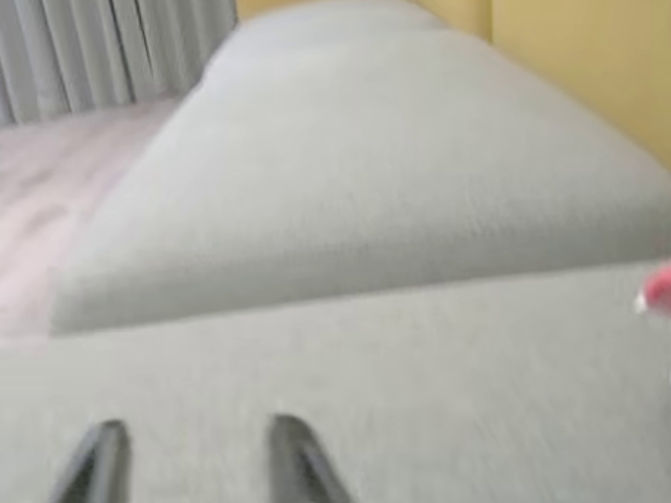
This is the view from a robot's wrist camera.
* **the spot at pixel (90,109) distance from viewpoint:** 142 in
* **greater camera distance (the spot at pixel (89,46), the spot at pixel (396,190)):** The spot at pixel (89,46)
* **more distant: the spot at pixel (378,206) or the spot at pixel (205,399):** The spot at pixel (378,206)
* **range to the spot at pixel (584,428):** 11 in
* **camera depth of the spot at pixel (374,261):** 23 in
